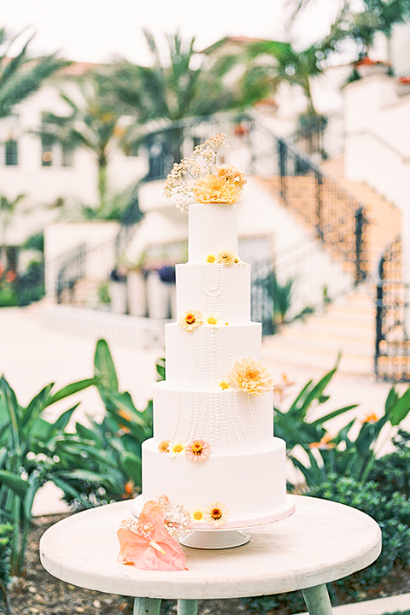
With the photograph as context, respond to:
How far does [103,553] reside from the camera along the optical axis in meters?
2.65

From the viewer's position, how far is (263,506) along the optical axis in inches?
109

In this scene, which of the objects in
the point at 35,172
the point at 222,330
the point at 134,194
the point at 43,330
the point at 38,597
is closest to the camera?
the point at 222,330

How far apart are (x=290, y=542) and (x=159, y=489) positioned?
0.48 m

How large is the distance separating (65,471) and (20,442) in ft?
1.14

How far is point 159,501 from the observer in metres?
2.71

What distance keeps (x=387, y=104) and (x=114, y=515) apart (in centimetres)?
1618

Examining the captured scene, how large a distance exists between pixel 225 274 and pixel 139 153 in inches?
1301

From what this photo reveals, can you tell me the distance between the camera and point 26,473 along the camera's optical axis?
4270mm

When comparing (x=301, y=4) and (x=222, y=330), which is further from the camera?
(x=301, y=4)

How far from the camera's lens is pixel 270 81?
24922mm

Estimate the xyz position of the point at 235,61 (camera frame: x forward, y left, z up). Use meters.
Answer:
(25.08, -0.93, 7.50)

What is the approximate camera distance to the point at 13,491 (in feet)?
12.7

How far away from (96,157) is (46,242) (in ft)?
15.1

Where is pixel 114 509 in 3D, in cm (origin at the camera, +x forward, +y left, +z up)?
(319, 35, -79)

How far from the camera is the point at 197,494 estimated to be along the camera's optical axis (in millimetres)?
2721

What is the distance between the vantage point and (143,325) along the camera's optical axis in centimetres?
1630

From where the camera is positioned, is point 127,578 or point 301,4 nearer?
point 127,578

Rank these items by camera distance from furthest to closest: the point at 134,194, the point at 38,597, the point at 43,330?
1. the point at 134,194
2. the point at 43,330
3. the point at 38,597

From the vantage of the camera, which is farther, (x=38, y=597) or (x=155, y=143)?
(x=155, y=143)

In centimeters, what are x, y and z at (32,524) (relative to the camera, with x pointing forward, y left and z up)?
(470, 98, -124)

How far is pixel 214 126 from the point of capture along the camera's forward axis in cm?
2152

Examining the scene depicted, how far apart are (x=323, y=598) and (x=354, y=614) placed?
3.34 ft
